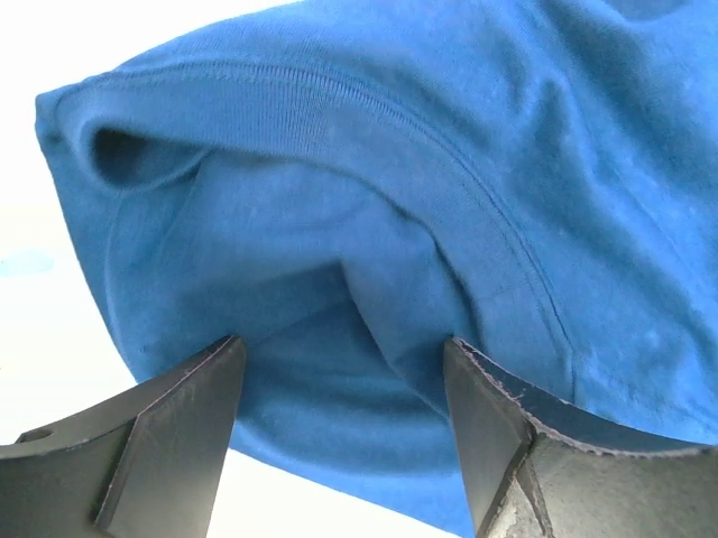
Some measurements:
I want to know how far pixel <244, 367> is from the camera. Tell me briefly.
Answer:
Pixel <244, 367> appears at a camera distance of 146 mm.
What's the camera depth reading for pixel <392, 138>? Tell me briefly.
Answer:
The scene depth at pixel <392, 138> is 118 mm.
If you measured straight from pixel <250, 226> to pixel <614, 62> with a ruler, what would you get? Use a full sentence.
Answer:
In the real scene, pixel <250, 226> and pixel <614, 62> are separated by 116 mm, point to point.
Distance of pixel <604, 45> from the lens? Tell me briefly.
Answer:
The camera sees pixel <604, 45> at a depth of 124 mm.
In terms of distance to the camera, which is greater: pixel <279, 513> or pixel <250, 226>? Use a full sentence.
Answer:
Comparing pixel <279, 513> with pixel <250, 226>, the object at greater depth is pixel <279, 513>.
